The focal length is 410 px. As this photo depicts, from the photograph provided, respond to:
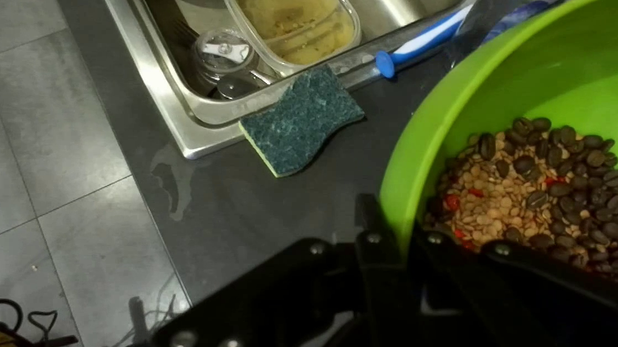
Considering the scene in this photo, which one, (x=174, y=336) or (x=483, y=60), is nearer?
(x=174, y=336)

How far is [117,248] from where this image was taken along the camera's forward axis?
1173 millimetres

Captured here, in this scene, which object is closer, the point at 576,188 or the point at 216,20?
the point at 576,188

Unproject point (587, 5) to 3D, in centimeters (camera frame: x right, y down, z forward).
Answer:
(9.8, -5.9, 14.4)

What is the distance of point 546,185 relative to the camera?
22.8 centimetres

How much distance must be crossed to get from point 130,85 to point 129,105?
22 mm

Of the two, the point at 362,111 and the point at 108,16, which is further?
the point at 108,16

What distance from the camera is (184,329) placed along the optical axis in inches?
3.41

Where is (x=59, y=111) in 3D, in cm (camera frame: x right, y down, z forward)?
(-78.8, -19.6, 129.1)

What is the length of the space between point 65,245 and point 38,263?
0.08 m

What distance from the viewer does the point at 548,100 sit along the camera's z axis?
0.22m

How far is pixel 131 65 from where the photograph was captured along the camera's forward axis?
0.42m

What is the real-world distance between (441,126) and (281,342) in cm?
8.5

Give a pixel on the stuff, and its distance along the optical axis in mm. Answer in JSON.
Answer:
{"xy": [508, 202], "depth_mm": 221}

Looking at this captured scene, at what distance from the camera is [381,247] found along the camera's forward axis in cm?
12.2

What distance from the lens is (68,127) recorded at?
1275mm

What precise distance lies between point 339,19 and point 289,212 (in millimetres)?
318

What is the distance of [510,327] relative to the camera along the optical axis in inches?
3.18
